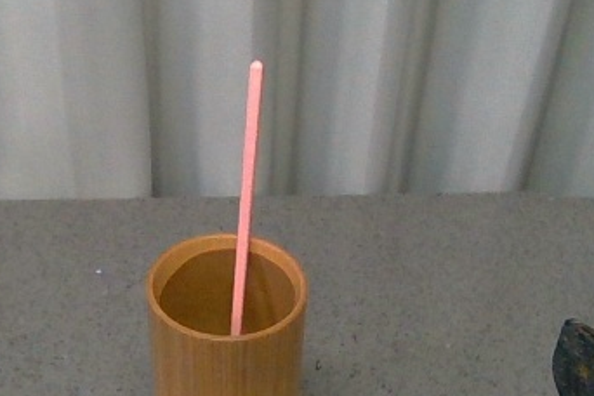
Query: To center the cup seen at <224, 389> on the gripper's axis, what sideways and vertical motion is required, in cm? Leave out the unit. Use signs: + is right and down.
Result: [0.3, 17.8]
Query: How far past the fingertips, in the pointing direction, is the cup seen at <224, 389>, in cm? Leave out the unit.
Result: 15.8
